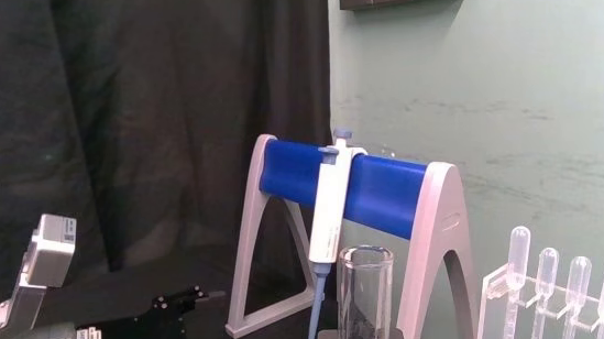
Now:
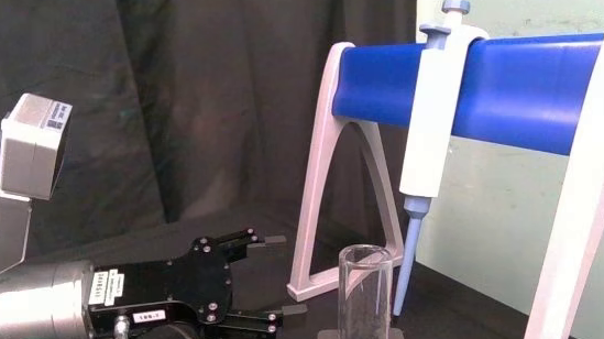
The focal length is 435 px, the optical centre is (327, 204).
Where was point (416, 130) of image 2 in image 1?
[318, 217]
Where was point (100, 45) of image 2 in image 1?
[52, 120]
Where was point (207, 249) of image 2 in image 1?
[164, 305]
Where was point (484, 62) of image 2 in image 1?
[362, 171]
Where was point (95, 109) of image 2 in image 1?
[46, 174]
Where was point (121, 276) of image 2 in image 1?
[99, 332]
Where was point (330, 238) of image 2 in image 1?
[261, 280]
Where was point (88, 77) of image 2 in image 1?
[40, 148]
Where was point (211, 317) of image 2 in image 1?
out of view
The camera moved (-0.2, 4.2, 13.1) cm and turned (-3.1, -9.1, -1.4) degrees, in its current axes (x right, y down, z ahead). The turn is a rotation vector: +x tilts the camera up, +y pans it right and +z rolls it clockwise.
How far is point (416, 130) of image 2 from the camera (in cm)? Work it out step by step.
Match in image 1: (318, 217)
Lens distortion: small
Corrected for the turn = (318, 217) rotated by (3.1, 9.1, 1.4) degrees = (387, 194)
Shift in y = 194 - 130 = 64 px
Pixels from centre = 194 - 204 = -10 px
Depth = (focal length · move down - pixels from centre · move ahead) / shift = (435 · 4.2 - (-10) · 13.1) / 64 = (1827 - (-131)) / 64 = 1958 / 64 = 30.6 cm
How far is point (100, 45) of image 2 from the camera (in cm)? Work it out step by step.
Match in image 1: (52, 120)
Lens distortion: small
Corrected for the turn = (52, 120) rotated by (3.1, 9.1, 1.4) degrees = (140, 98)
Shift in y = 98 - 45 = 53 px
Pixels from centre = 98 - 204 = -106 px
Depth = (focal length · move down - pixels from centre · move ahead) / shift = (435 · 4.2 - (-106) · 13.1) / 53 = (1827 - (-1388.6)) / 53 = 3215.6 / 53 = 60.7 cm
